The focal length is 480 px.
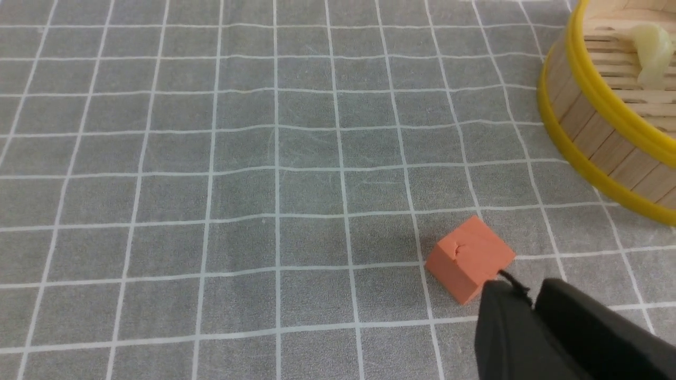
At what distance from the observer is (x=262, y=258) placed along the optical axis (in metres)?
0.310

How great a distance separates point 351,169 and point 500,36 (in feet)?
0.695

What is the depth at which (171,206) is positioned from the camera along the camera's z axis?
12.78 inches

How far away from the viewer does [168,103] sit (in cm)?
37.2

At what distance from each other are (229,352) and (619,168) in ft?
0.961

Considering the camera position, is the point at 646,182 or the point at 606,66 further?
the point at 606,66

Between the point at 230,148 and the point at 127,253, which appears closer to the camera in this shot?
the point at 127,253

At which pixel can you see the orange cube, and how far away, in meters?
(470, 258), 0.283 meters

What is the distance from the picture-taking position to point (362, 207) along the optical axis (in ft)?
1.102

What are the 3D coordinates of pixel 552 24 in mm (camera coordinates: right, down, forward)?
(202, -165, 461)

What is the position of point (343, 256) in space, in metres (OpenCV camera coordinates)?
(0.001, 0.040, 0.315)

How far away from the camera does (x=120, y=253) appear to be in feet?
0.997

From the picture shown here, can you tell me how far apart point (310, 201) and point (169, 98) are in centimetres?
14.4

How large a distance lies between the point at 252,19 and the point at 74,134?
0.594ft

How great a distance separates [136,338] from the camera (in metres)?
0.277

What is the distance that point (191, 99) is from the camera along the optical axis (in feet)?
1.233

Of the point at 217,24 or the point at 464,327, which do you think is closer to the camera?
the point at 464,327

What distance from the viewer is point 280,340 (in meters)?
0.283
